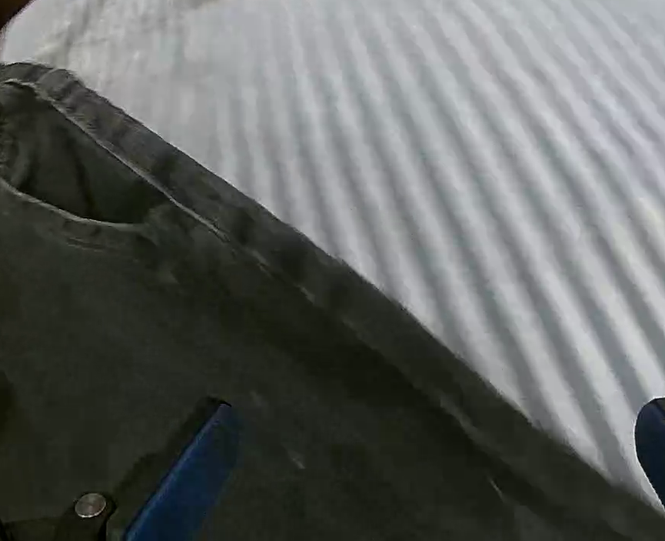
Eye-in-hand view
Depth reading at the point at (x=161, y=411), in mm? Roughly is fine. About 185mm.
Depth reading at the point at (x=380, y=243), in mm? Roughly is fine. About 192mm.
Depth reading at the point at (x=397, y=95), in mm? Roughly is fine. About 216mm.
Depth reading at the point at (x=559, y=265), in mm? Roughly is fine. About 163mm.
Depth reading at the point at (x=215, y=71), in mm? Roughly is fine. About 272mm.
Depth reading at the point at (x=410, y=8), in mm? Roughly is fine. About 237mm.
